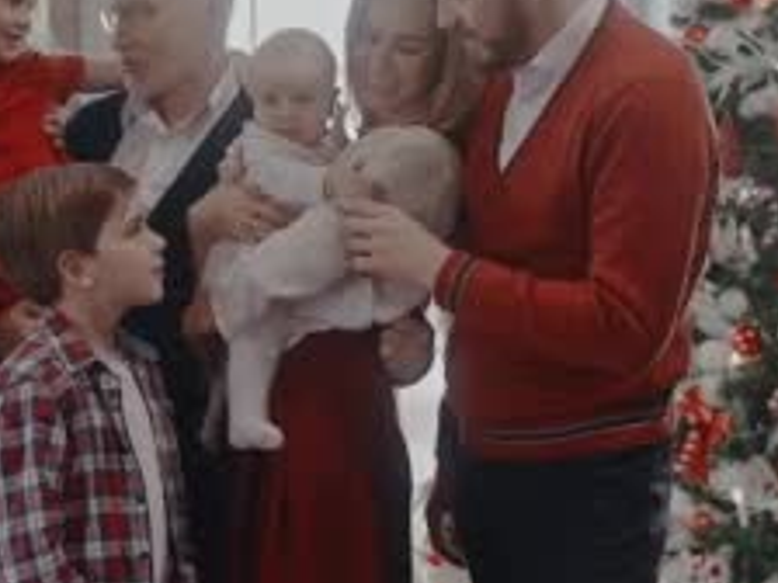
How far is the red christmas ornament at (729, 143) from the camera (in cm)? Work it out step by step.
Endpoints: (726, 116), (730, 179)
Actual size ≈ 12.7 cm
Apparent size = √((730 − 726)² + (179 − 116)²) = 63 px
Focal length ≈ 2190 px
Depth = focal length × actual size ÷ apparent size = 2190 × 12.7 ÷ 63 = 441.5 cm
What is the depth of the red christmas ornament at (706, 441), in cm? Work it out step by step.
Endpoints: (701, 389), (692, 484)
Actual size ≈ 19.3 cm
Apparent size = √((701 − 692)² + (484 − 389)²) = 95 px
Depth = focal length × actual size ÷ apparent size = 2190 × 19.3 ÷ 95 = 444.9 cm
